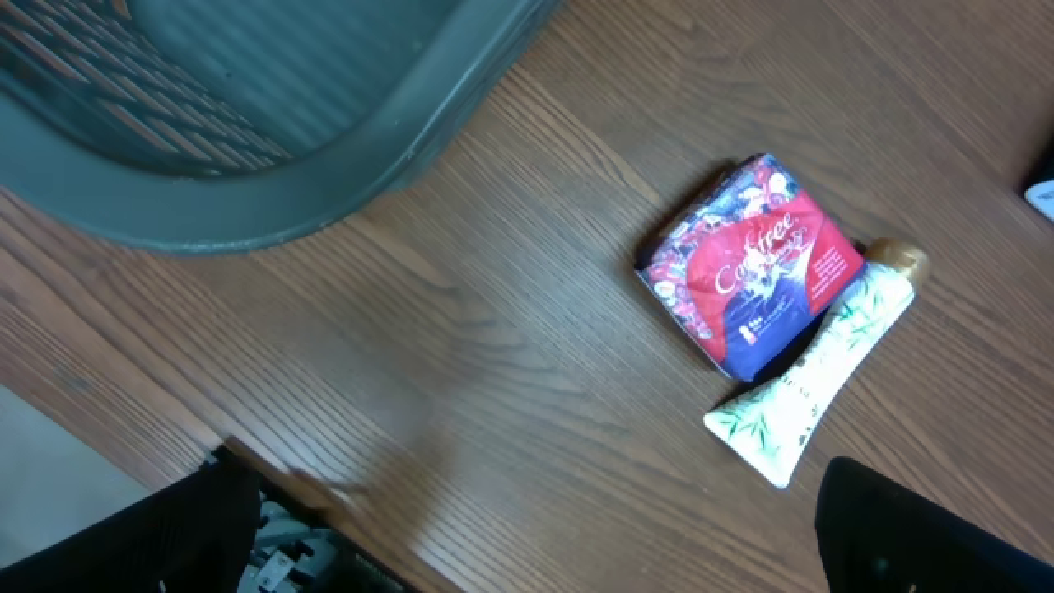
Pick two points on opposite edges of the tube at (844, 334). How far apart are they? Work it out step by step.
Real span ~ 21.7 cm
Endpoints: (742, 455), (918, 248)
Span in the image = sqrt((918 - 742)**2 + (455 - 248)**2) = 272 px
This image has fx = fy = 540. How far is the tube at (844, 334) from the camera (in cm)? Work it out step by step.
Distance from the camera = focal length * real span / span in the image = 540 * 21.7 / 272 = 43.1 cm
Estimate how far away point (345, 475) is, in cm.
40.9
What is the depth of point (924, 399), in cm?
46.5
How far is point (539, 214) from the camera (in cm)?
41.8
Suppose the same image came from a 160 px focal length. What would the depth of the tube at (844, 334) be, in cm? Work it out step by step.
Distance from the camera = focal length * real span / span in the image = 160 * 21.7 / 272 = 12.8 cm
